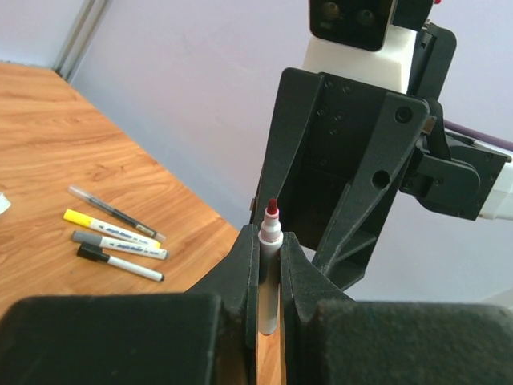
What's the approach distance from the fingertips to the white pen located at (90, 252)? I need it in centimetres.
~11.3 cm.
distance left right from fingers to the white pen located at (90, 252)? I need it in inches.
Left 8.1 in.
